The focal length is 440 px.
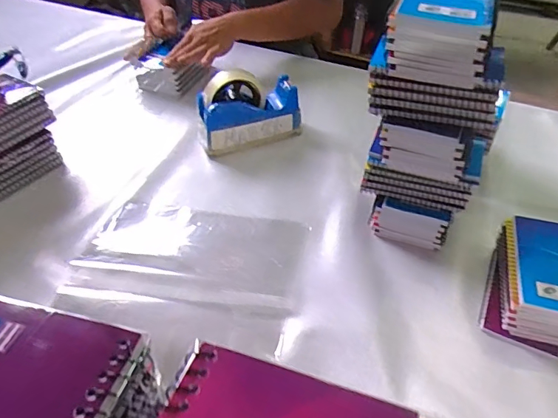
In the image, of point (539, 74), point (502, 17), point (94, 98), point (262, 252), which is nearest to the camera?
point (262, 252)

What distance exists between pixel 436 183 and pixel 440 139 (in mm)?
60

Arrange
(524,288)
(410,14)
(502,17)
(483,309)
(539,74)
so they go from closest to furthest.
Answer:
(410,14)
(524,288)
(483,309)
(539,74)
(502,17)

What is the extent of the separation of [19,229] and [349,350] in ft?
1.619

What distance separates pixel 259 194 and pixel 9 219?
0.344 m

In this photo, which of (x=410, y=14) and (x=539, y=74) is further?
(x=539, y=74)

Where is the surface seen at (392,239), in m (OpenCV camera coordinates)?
(0.146, 0.040, 0.558)

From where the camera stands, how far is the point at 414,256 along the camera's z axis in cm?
54.6

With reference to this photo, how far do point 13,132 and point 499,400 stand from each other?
654 millimetres

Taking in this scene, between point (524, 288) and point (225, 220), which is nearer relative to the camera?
point (524, 288)

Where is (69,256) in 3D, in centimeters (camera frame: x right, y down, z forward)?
(-25.7, 5.9, 56.1)

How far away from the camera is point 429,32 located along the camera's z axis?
38.4 centimetres

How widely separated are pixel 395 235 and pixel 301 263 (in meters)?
0.127

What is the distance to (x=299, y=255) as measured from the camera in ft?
1.785

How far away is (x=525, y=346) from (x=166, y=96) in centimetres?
64.5

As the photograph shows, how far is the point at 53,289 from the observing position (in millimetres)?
511

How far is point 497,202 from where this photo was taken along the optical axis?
60.9 cm

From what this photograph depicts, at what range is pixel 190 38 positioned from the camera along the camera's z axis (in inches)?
30.68

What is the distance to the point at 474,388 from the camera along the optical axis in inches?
16.94

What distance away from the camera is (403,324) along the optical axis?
471 mm

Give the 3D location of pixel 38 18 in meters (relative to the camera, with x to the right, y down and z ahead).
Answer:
(-0.492, -0.391, 0.938)

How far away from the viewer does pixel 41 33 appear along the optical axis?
0.941 m
